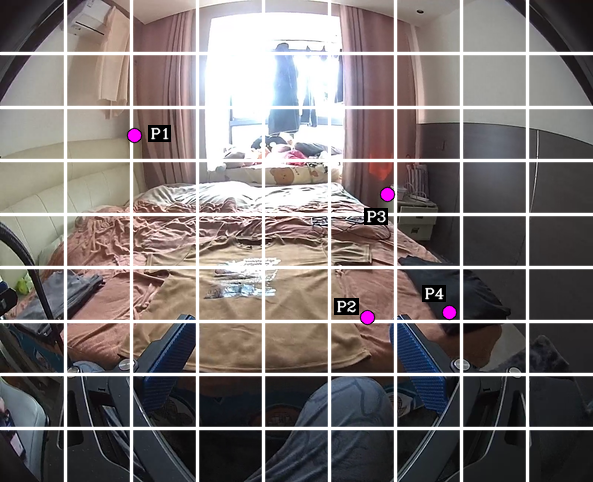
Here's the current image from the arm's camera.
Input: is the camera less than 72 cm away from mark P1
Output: No
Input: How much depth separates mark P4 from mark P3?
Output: 158.6 cm
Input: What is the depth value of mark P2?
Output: 48.2 cm
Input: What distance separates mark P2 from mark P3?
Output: 182.8 cm
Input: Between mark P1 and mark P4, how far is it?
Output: 255.6 cm
